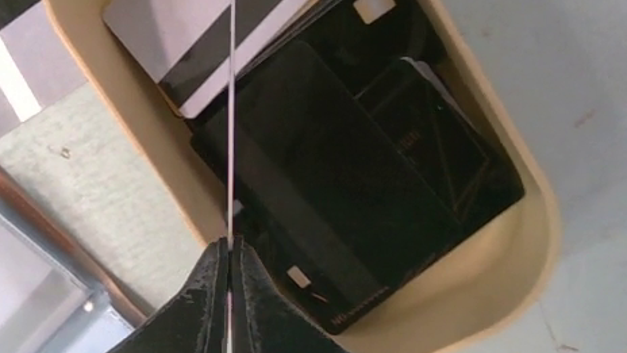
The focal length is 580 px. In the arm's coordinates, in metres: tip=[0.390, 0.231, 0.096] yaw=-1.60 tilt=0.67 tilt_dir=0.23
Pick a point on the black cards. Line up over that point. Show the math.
Black cards: pixel (360, 173)
Going straight down, the gripper lands at: (262, 194)
Offset right in the picture ≈ 0.034 m
Offset up in the picture ≈ 0.009 m
Picture right, in the arm's axes = (cos(yaw), sin(yaw)) = (cos(-1.60), sin(-1.60)) = (-0.029, -1.000)
Picture up, in the arm's axes = (-sin(yaw), cos(yaw)) = (1.000, -0.029)
Move = offset right · picture right + offset up · picture up = 0.034 · (-0.029, -1.000) + 0.009 · (1.000, -0.029) = (0.008, -0.034) m
Target = tip + move = (0.390, 0.231) + (0.008, -0.034) = (0.398, 0.197) m
Distance to move = √(0.008² + (-0.034)²) = 0.035 m
Already lined up (within 0.02 m)? 0.035 ≥ 0.02, so no
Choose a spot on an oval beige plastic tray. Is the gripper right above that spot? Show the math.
Oval beige plastic tray: pixel (481, 268)
Going straight down, the gripper lands at: (262, 194)
Offset right in the picture ≈ 0.078 m
Offset up in the picture ≈ -0.026 m
Picture right, in the arm's axes = (cos(yaw), sin(yaw)) = (cos(-1.60), sin(-1.60)) = (-0.029, -1.000)
Picture up, in the arm's axes = (-sin(yaw), cos(yaw)) = (1.000, -0.029)
Move = offset right · picture right + offset up · picture up = 0.078 · (-0.029, -1.000) + (-0.026) · (1.000, -0.029) = (-0.028, -0.077) m
Target = tip + move = (0.390, 0.231) + (-0.028, -0.077) = (0.362, 0.154) m
Distance to move = √((-0.028)² + (-0.077)²) = 0.082 m
Lined up (within 0.02 m)? 0.082 ≥ 0.02, so no
